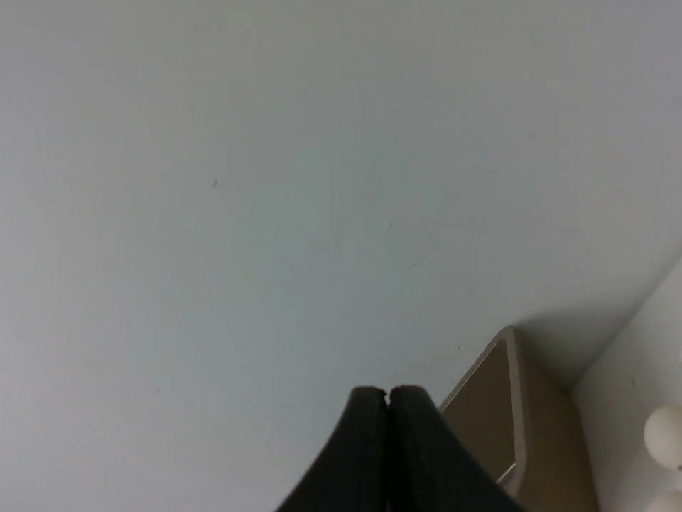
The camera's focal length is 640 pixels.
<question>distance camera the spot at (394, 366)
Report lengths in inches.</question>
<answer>25.4</answer>
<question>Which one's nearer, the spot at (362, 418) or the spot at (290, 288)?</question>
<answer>spot at (362, 418)</answer>
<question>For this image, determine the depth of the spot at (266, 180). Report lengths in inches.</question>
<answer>22.2</answer>
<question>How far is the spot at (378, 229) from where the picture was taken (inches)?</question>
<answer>23.4</answer>
